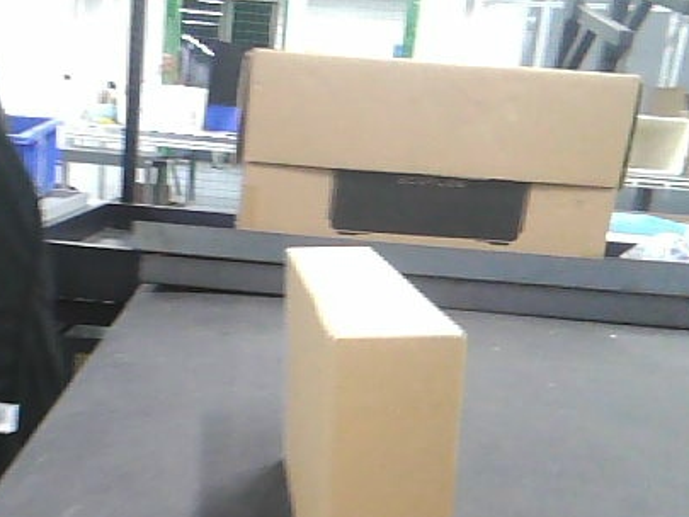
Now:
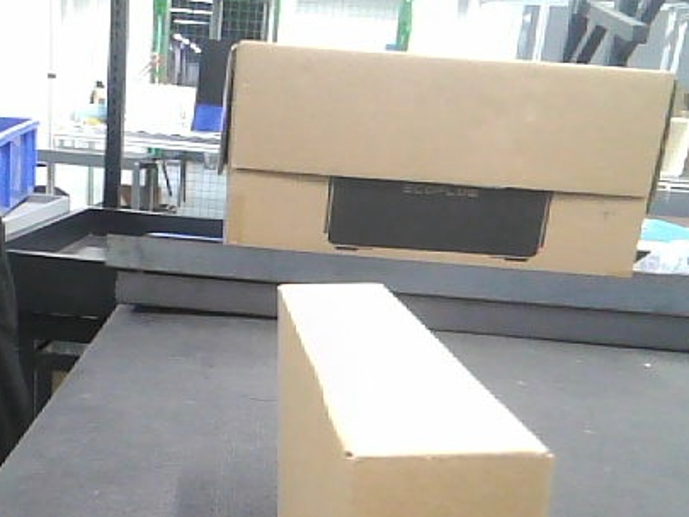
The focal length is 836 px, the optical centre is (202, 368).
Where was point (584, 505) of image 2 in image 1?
[538, 438]
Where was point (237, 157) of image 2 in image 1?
[250, 151]
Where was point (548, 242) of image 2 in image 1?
[528, 228]
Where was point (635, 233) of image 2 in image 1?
[606, 220]
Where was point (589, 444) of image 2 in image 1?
[550, 395]
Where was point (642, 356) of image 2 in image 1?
[610, 329]
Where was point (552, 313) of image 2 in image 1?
[530, 292]
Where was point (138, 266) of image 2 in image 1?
[161, 249]
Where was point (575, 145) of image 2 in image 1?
[551, 141]
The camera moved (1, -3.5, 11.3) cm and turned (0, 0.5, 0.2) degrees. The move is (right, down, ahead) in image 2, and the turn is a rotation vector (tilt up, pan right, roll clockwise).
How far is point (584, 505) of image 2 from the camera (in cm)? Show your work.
Same point in image 1: (538, 438)
Lens distortion: small
Without the rotation = (538, 438) rotated by (0, -0.5, -0.2) degrees = (530, 437)
Disparity in y = 437 - 505 = -68 px
Pixels from centre = 437 - 368 = 69 px
Depth = (focal length * move down - pixels from centre * move ahead) / disparity = (836 * (-3.5) - 69 * 11.3) / (-68) = (-2926 - 779.7) / (-68) = -3705.7 / (-68) = 54.5 cm
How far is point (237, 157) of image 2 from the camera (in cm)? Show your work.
Same point in image 1: (250, 151)
Lens distortion: small
Without the rotation = (250, 151) rotated by (0, -0.5, -0.2) degrees = (242, 151)
Disparity in y = 151 - 157 = -6 px, too small to triangulate
Depth: about 91.7 cm
